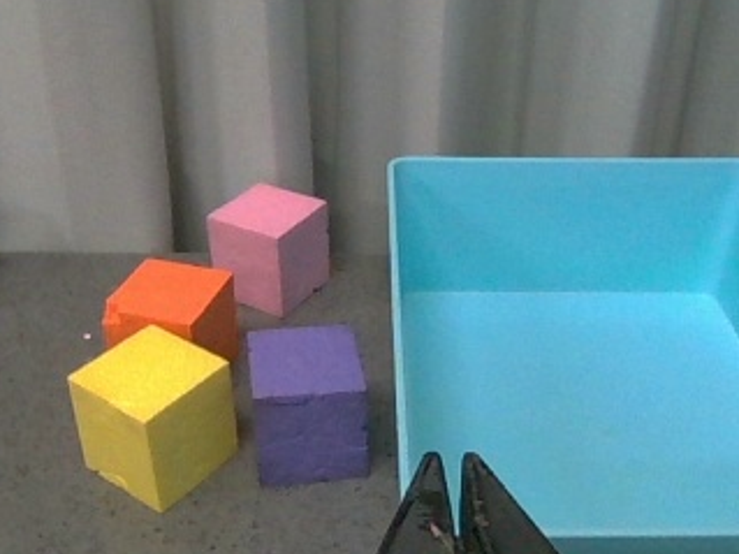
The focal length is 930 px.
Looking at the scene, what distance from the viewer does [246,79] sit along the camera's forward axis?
0.65 metres

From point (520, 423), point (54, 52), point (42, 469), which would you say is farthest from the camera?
point (54, 52)

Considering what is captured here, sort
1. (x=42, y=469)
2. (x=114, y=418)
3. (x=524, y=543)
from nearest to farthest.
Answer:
(x=524, y=543) < (x=114, y=418) < (x=42, y=469)

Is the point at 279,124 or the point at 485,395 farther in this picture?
the point at 279,124

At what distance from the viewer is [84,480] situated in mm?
490

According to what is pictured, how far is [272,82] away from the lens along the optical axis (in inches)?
25.16

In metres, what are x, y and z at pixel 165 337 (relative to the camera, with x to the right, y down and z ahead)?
(-0.109, 0.032, 0.493)

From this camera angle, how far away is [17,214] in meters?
0.70

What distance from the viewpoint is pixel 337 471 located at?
0.49m

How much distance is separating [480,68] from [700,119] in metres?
0.18

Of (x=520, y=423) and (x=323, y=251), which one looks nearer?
(x=520, y=423)

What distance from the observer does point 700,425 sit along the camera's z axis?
53.0cm

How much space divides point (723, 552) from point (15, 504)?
343 millimetres

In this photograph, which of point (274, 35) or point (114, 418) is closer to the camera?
point (114, 418)

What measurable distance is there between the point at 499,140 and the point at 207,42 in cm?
23.2

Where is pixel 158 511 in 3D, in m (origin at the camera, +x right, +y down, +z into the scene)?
(-0.108, 0.120, 0.470)

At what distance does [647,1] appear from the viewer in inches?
24.46

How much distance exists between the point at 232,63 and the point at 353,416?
0.29 meters

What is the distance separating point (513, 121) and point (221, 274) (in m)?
0.28

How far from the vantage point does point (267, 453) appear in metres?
0.47

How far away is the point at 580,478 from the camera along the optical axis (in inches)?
19.37

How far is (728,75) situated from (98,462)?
523 millimetres

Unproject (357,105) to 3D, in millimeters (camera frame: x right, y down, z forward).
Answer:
(-9, -128, 691)
